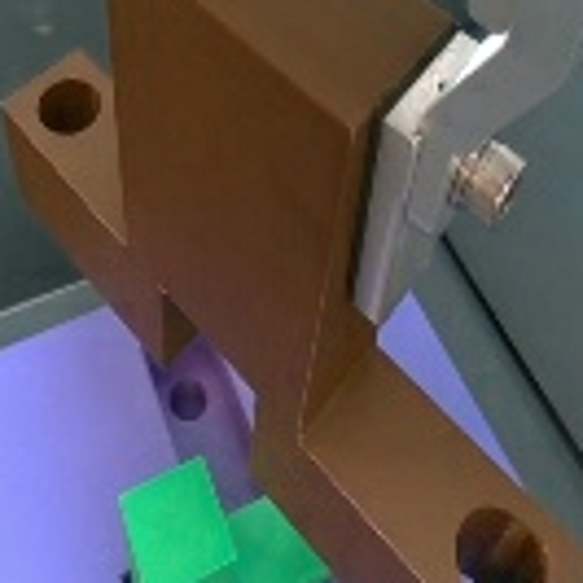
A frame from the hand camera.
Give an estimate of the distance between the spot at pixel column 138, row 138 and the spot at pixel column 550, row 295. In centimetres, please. 30.0
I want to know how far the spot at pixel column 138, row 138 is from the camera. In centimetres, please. 14.8
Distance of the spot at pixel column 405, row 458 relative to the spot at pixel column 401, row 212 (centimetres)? 5.9
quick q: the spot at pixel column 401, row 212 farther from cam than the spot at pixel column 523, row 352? No.
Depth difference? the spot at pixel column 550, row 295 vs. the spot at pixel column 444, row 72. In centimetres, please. 27.7
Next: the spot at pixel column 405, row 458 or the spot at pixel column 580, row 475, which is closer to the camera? spot at pixel column 405, row 458
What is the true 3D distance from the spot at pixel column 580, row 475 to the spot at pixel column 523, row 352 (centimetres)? 5.7
